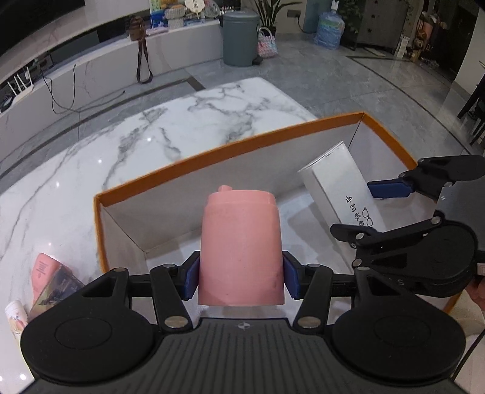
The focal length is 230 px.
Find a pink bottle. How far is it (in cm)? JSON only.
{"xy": [241, 259], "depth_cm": 11.8}
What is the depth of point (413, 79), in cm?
177.2
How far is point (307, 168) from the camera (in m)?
0.189
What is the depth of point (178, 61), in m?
1.334
